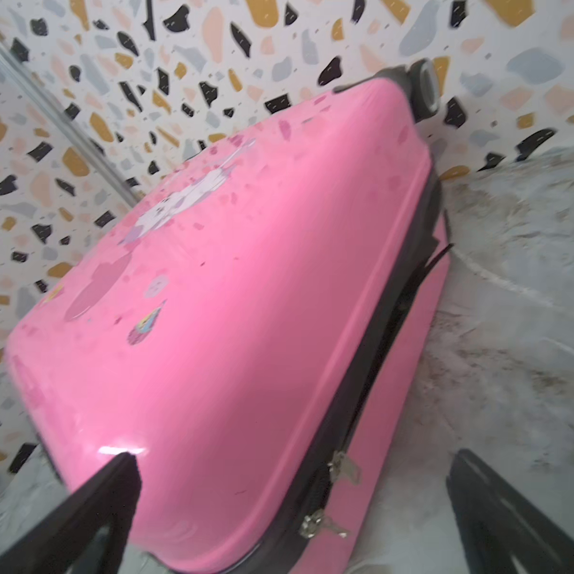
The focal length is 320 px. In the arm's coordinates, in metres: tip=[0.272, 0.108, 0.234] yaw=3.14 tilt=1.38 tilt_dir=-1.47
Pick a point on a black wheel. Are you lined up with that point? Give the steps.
Black wheel: pixel (424, 80)
Where the gripper would land, going straight down: below the picture
Offset right in the picture ~ 0.135 m
Offset up in the picture ~ 0.340 m
Picture right, in the arm's axes = (cos(yaw), sin(yaw)) = (cos(3.14), sin(3.14)) = (-1.000, 0.002)
Picture up, in the arm's axes = (-sin(yaw), cos(yaw)) = (-0.002, -1.000)
Move = offset right * picture right + offset up * picture up = 0.135 * (-1.000, 0.002) + 0.340 * (-0.002, -1.000) = (-0.136, -0.340) m
Target = tip + move = (0.272, 0.108) + (-0.136, -0.340) = (0.136, -0.232) m
Distance to move = sqrt((-0.136)**2 + (-0.340)**2) = 0.366 m
Lined up (within 0.02 m)? 0.366 >= 0.02, so no
